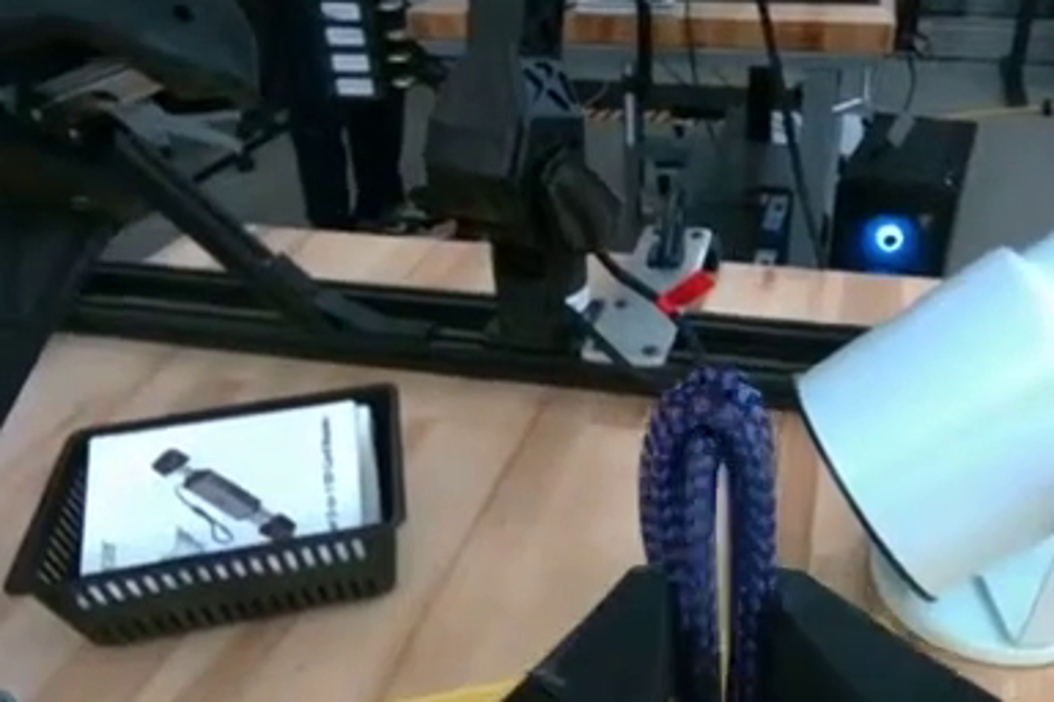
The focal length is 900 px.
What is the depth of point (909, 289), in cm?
62.9
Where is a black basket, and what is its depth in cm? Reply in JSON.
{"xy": [135, 604], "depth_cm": 36.8}
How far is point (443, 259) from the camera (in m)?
0.676
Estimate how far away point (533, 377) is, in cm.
54.5
